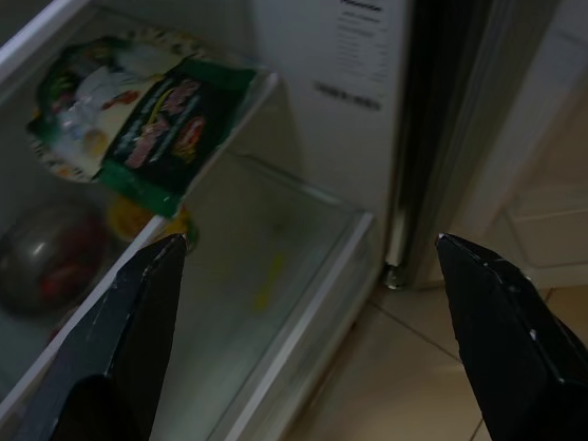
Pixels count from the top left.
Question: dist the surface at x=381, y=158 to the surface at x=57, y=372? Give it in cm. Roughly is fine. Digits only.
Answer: 46

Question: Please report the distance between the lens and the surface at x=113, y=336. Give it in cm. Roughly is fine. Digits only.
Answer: 7

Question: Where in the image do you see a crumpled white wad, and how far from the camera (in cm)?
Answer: Can't see any crumpled white wad.

